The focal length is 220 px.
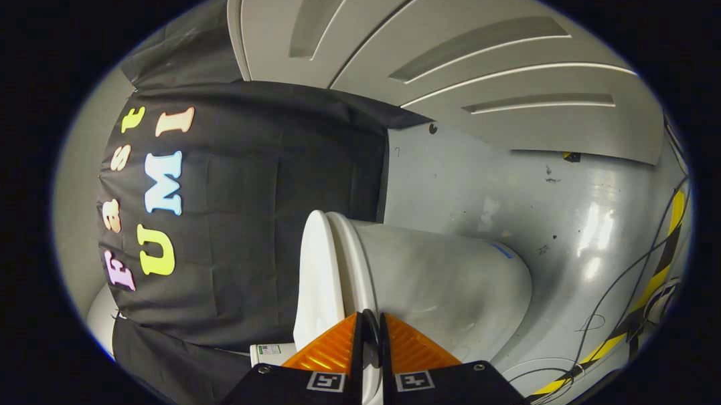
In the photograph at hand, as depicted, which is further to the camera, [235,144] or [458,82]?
[235,144]

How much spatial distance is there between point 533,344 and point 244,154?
4.491ft

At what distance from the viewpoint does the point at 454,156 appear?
63.9 centimetres

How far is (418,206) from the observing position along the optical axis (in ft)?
2.693

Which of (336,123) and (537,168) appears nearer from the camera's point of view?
(537,168)

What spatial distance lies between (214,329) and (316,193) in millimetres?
1092

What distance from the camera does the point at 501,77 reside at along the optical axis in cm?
15.1

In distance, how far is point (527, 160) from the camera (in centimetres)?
40.9

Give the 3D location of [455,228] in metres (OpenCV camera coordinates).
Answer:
(0.297, 0.088, 0.636)

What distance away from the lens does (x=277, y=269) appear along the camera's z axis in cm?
100.5

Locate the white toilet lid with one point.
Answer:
(316, 276)

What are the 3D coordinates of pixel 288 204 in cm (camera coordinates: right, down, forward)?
(-34.8, 0.4, 101.7)

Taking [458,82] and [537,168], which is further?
[537,168]

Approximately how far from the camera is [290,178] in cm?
101.7

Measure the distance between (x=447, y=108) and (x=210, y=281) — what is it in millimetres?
1281

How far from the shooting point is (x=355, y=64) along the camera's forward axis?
20.3 centimetres

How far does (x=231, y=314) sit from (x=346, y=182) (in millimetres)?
1045

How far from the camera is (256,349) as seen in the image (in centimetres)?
40.4
